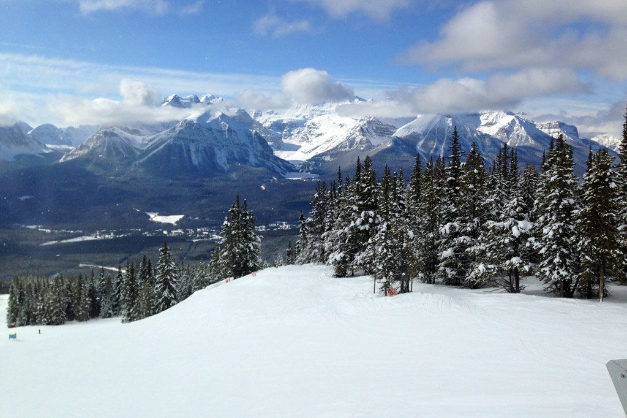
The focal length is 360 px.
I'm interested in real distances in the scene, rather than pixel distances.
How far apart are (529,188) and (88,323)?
8040cm

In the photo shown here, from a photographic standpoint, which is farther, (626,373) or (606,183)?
(606,183)

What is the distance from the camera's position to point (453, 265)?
3291 centimetres

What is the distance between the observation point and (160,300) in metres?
51.9

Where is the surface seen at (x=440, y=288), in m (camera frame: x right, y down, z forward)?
(11.11, 6.99, 31.20)

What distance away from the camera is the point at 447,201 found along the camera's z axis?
33.2m

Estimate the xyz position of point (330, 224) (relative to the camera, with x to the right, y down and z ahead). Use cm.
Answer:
(242, 216, 5128)

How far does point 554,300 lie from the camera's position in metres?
24.0

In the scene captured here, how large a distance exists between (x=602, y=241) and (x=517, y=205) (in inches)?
230

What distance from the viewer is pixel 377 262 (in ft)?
96.9

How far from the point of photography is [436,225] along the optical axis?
34.2m

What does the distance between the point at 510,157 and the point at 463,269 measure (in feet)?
127

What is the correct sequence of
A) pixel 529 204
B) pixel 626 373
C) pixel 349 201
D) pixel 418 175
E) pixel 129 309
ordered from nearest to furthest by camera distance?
pixel 626 373, pixel 529 204, pixel 349 201, pixel 418 175, pixel 129 309

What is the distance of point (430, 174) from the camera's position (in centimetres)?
4491

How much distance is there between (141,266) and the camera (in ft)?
248

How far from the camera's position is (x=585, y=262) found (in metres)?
23.4

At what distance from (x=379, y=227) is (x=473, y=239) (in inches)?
319

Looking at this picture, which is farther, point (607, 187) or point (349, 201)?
point (349, 201)

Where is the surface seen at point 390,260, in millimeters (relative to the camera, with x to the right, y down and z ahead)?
(6288, 4184, 29203)

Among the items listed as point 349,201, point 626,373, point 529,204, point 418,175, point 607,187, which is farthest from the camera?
point 418,175

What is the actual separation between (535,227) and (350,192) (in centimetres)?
2092

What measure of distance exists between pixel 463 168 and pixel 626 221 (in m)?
12.2

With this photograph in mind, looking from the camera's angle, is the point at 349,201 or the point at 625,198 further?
the point at 349,201
